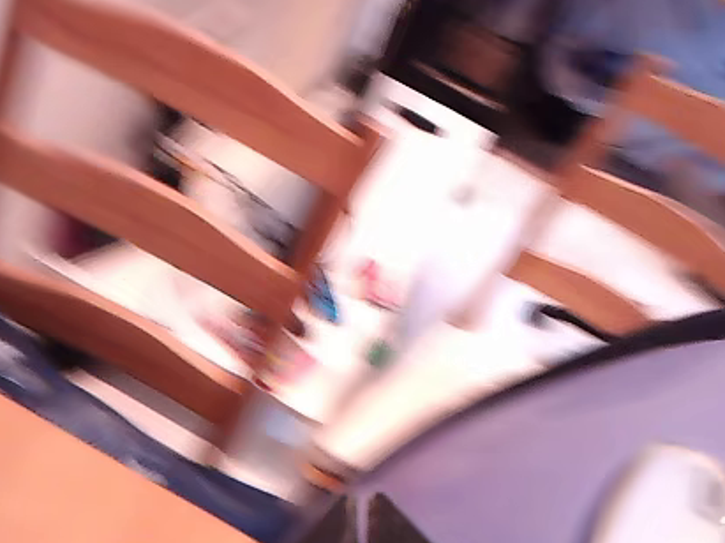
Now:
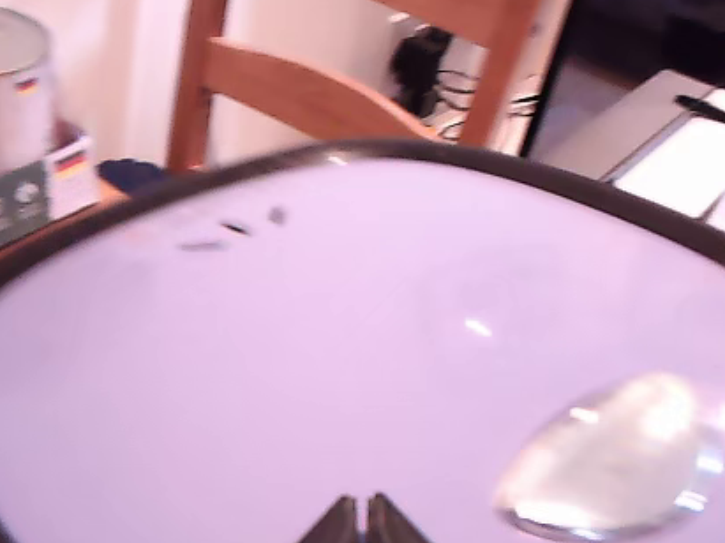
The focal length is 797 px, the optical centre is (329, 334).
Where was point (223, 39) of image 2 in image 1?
[13, 129]
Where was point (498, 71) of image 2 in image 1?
[333, 210]
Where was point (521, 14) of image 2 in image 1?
[359, 164]
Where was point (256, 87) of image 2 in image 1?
[57, 185]
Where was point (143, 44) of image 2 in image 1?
out of view
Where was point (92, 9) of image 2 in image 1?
out of view
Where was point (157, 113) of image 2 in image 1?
out of view
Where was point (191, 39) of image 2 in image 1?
out of view
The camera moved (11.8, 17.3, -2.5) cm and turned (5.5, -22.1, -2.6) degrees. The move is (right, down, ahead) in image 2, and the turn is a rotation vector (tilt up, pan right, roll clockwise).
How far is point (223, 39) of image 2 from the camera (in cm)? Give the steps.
In image 1: (13, 129)
Lens distortion: small
Corrected for the turn = (13, 129) rotated by (-5.5, 22.1, 2.6) degrees = (345, 215)
Shift in y = 215 - 39 = 176 px
Pixels from centre = 215 - 334 = -119 px
Depth = (focal length · move down - pixels from centre · move ahead) / shift = (797 · 17.3 - (-119) · (-2.5)) / 176 = (13788.1 - 297.5) / 176 = 13490.6 / 176 = 76.7 cm
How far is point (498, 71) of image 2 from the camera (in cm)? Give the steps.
In image 1: (333, 210)
Lens distortion: small
Corrected for the turn = (333, 210) rotated by (-5.5, 22.1, 2.6) degrees = (660, 289)
Shift in y = 289 - 71 = 218 px
Pixels from centre = 289 - 334 = -45 px
Depth = (focal length · move down - pixels from centre · move ahead) / shift = (797 · 17.3 - (-45) · (-2.5)) / 218 = (13788.1 - 112.5) / 218 = 13675.6 / 218 = 62.7 cm
